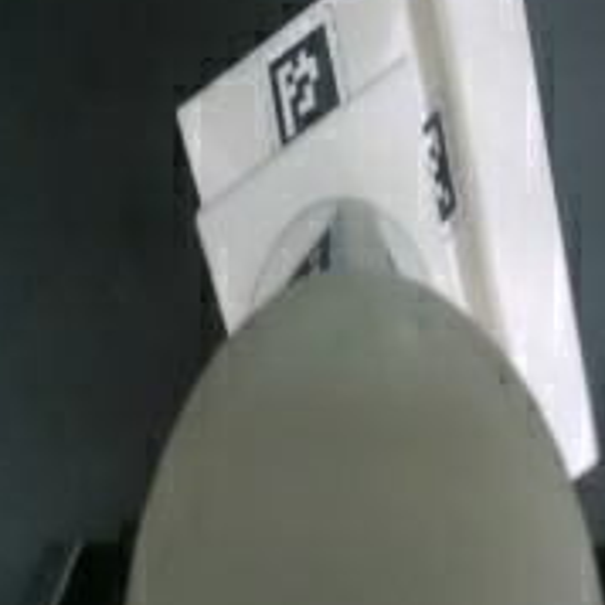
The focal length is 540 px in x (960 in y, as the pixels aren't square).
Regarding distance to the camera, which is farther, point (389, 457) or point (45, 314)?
point (45, 314)

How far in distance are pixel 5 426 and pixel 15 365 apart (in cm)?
1.6

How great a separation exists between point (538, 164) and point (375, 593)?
0.122m

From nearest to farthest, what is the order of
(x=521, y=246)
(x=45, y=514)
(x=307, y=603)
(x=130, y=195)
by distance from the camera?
(x=307, y=603) < (x=521, y=246) < (x=130, y=195) < (x=45, y=514)

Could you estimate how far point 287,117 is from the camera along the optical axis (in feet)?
0.560

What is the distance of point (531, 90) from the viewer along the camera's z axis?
155 millimetres

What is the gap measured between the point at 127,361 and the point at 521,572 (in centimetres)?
17.5

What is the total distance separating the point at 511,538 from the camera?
0.205 ft

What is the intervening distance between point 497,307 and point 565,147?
0.157 ft

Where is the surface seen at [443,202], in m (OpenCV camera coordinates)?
(0.047, -0.019, 0.177)

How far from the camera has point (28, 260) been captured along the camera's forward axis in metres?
0.205

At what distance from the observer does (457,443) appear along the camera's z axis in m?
0.065

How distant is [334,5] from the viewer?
0.172 m

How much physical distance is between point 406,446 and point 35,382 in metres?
0.189

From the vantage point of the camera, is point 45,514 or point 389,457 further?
point 45,514

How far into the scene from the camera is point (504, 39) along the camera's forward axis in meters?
0.153

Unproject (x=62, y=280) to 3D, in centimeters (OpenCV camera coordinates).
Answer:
(-9.0, -0.5, 20.6)

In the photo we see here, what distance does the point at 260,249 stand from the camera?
0.133 metres

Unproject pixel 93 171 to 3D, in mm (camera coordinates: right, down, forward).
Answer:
(-76, -27, 198)

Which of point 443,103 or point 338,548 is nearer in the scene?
point 338,548

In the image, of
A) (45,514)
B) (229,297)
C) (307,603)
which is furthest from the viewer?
(45,514)

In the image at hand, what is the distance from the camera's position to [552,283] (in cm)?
16.4

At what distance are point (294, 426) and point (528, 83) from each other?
0.118m
